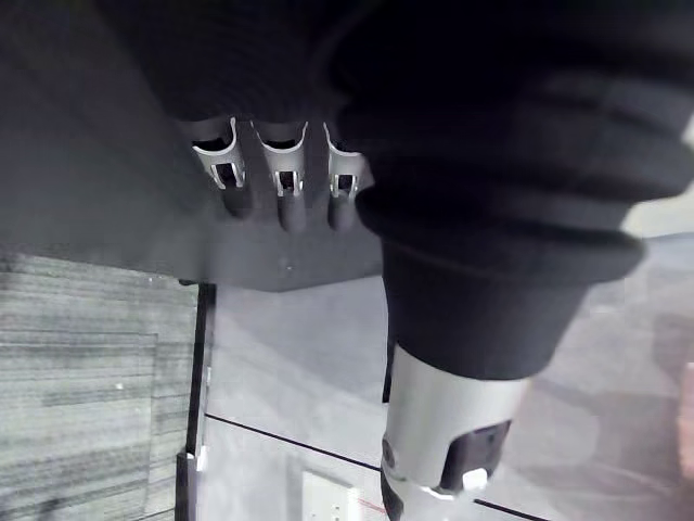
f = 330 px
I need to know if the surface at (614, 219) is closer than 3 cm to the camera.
No.
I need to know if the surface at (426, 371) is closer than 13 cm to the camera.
Yes.
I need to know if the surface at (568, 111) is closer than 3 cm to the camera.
No.
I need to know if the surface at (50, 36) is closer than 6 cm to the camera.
No.
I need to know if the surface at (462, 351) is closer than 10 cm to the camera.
Yes.
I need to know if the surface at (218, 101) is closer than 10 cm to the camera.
Yes.
